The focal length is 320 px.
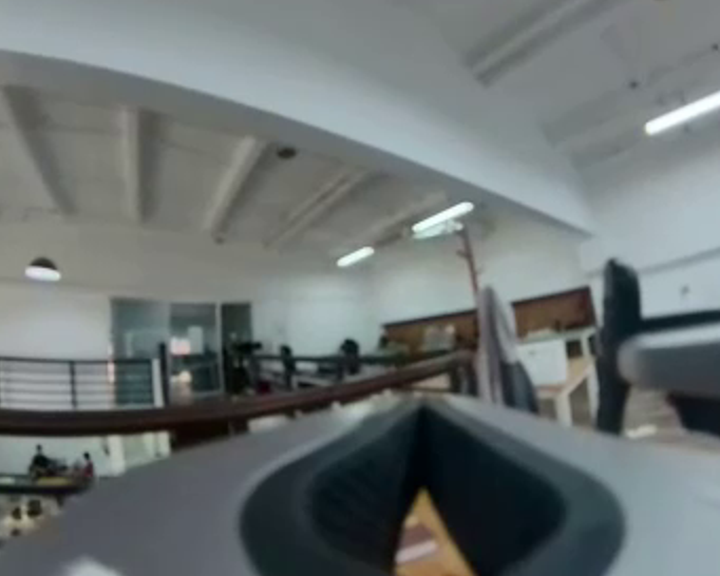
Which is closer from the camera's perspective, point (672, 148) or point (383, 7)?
point (383, 7)

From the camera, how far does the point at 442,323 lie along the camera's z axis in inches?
238.52

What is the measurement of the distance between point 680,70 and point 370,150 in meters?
3.662

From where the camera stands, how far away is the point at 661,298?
10.387 feet

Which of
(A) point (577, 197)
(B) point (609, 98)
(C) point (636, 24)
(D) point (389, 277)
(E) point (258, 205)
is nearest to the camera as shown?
(C) point (636, 24)

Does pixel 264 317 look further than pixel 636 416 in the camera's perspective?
Yes

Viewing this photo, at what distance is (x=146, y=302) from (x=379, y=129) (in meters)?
6.052

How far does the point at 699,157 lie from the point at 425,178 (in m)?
4.206

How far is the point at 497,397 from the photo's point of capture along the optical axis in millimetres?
1346

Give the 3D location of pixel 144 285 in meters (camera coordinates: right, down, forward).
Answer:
(-3.926, 0.057, 5.439)

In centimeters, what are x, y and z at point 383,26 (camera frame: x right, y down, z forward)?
(9.9, -179.7, 175.3)

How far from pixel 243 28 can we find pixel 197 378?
6481mm

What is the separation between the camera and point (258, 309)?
643.1 cm

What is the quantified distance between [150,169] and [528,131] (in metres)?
4.973

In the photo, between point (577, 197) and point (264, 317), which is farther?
point (264, 317)

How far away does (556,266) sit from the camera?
4.566m

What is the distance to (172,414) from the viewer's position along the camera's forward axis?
0.935m

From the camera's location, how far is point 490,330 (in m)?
1.367

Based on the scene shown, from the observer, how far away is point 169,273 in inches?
225.34

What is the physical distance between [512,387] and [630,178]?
167.32 inches

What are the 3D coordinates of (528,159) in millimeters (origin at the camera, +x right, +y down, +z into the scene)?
(1683, -1280, 2720)

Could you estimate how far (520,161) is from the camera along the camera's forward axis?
8.451 feet

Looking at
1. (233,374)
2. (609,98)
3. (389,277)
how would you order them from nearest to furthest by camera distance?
(609,98), (233,374), (389,277)
